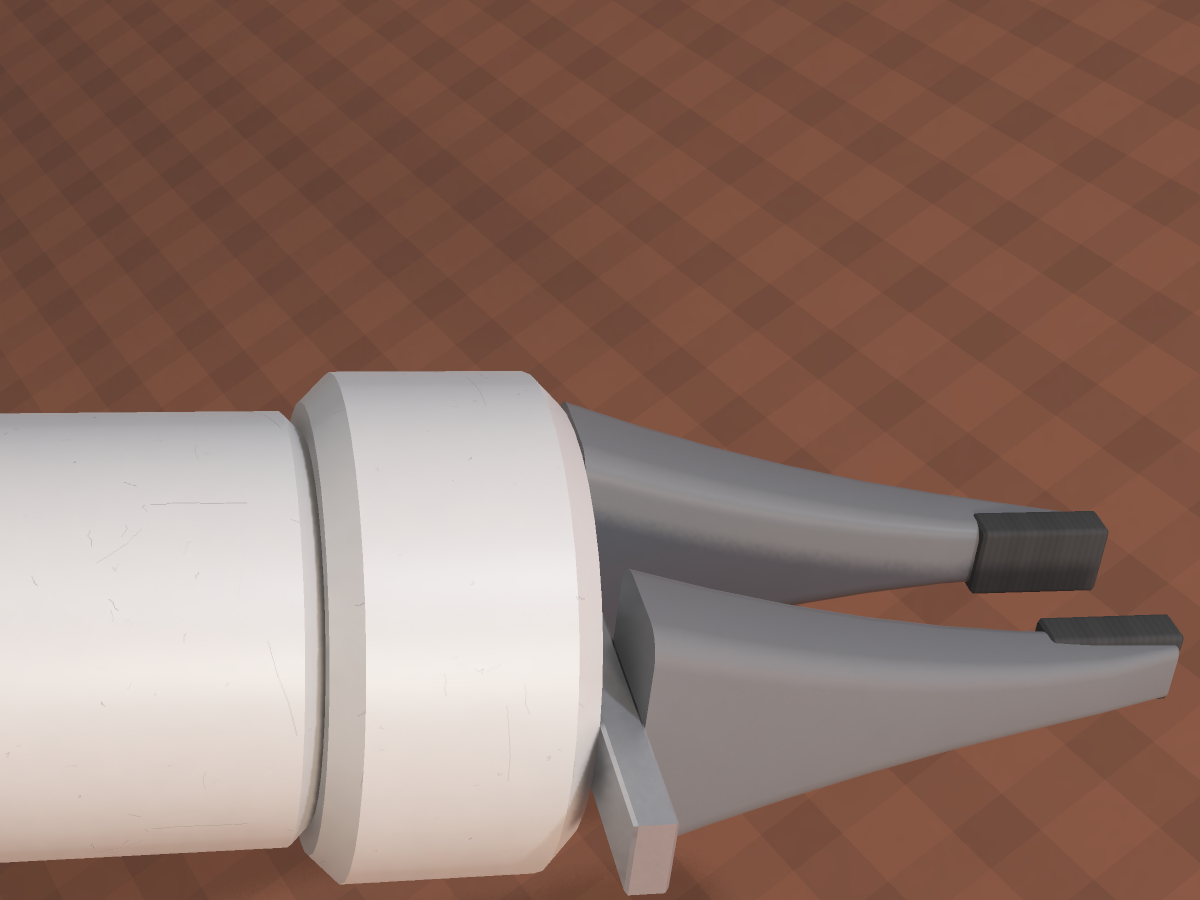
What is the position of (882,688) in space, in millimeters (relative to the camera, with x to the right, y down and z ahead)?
(39, 33, 319)

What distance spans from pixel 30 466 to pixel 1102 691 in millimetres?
156

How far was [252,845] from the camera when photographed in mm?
316

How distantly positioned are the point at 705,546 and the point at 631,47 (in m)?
0.383

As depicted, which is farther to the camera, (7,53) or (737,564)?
(7,53)

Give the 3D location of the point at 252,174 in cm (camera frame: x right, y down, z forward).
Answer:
(-11.2, -8.9, 74.0)

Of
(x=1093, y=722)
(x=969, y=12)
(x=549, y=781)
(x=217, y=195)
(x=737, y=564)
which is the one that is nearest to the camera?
(x=549, y=781)

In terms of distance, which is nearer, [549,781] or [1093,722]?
[549,781]

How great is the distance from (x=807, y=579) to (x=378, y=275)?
33.6cm

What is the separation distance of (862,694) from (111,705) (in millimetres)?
102

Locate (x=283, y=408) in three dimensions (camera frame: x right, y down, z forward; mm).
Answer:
(-89, -12, 644)

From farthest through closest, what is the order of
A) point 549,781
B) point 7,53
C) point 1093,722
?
point 7,53 → point 1093,722 → point 549,781

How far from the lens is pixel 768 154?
64.2 centimetres

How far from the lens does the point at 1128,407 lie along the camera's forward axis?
0.522 meters

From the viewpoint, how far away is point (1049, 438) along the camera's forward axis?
1.722ft

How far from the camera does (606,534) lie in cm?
34.6

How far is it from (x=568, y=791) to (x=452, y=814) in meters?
0.016

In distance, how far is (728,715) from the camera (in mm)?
312

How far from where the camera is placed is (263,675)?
0.296 meters

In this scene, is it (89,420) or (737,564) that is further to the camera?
(737,564)

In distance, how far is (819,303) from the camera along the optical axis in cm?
58.9

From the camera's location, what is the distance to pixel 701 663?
1.003 ft

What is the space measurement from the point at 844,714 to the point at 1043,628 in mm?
39
